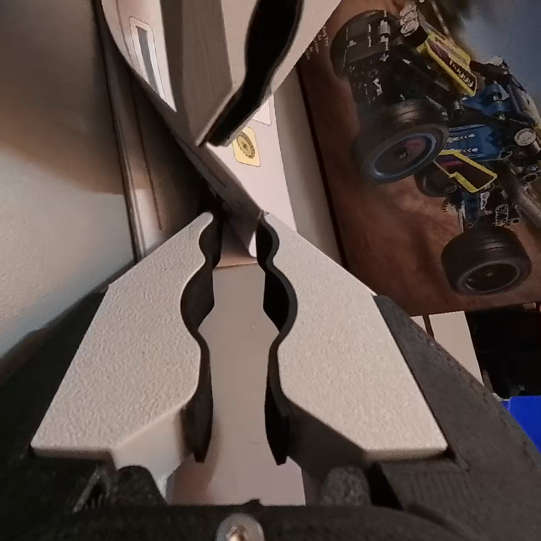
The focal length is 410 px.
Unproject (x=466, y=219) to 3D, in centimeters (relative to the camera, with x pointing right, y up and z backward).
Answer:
(9.8, 2.8, -21.8)

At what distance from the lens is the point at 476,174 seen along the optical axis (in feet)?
0.699

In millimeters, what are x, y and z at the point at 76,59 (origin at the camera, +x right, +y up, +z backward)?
(-62, 67, -123)

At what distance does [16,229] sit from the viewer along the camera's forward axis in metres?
0.100

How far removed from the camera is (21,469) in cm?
5.9

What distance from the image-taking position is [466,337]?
0.515 m

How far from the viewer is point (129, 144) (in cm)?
13.4

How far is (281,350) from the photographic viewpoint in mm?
81

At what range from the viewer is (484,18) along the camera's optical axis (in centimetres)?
20.2

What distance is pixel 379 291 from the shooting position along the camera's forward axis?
0.810 feet

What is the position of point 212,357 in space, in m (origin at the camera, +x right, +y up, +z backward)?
(-0.022, -0.030, -0.152)

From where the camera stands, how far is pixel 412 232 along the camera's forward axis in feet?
0.762
